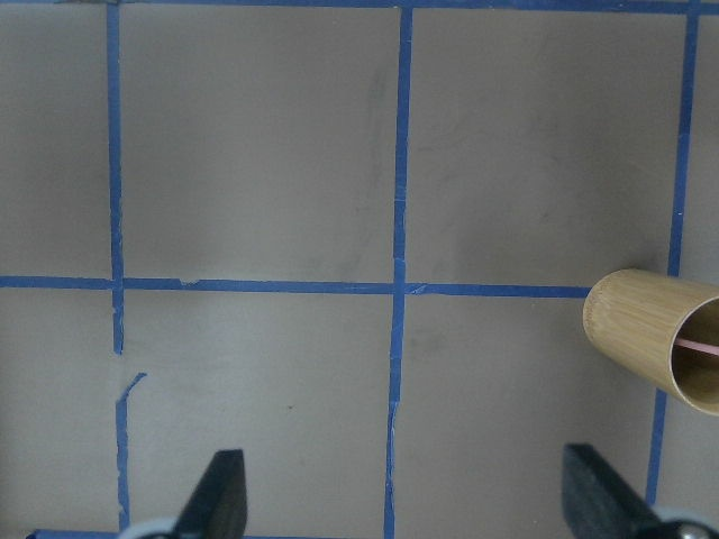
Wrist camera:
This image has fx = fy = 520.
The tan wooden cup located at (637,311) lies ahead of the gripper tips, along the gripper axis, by 213 mm.
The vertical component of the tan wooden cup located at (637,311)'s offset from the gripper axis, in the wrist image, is 9 mm up.
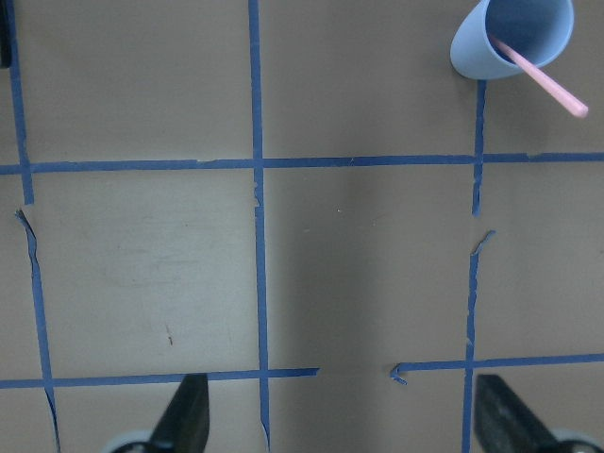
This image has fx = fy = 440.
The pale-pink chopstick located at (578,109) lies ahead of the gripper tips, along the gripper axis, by 149 mm.
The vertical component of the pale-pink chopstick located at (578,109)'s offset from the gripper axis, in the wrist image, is 124 mm up.
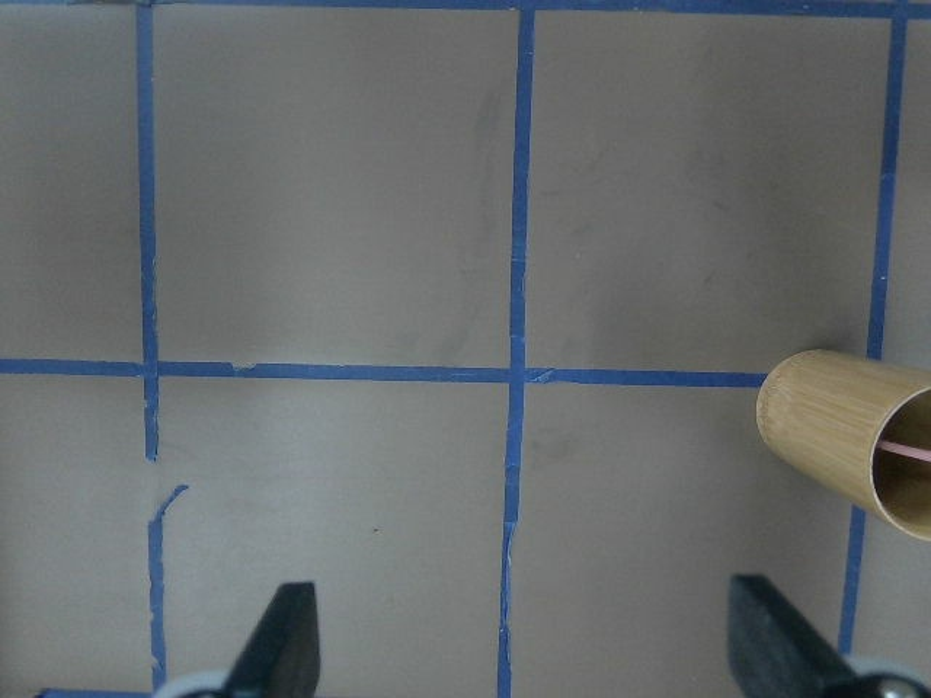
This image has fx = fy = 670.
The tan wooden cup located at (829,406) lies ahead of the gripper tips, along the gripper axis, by 207 mm.
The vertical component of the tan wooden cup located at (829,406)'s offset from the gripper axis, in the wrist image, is 8 mm up.
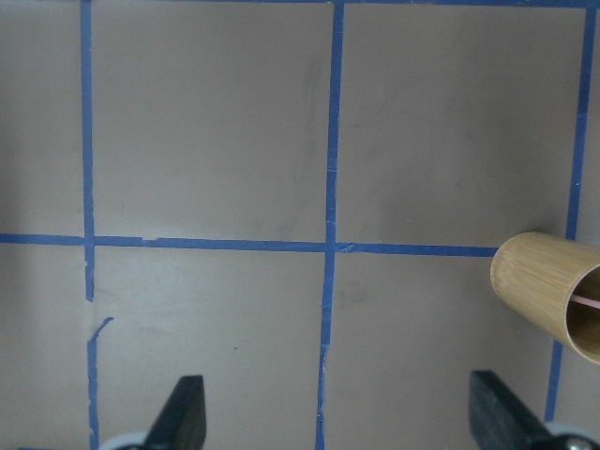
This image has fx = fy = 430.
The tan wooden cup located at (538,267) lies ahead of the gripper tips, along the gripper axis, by 194 mm.
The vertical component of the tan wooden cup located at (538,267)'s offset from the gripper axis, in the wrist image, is 6 mm up.
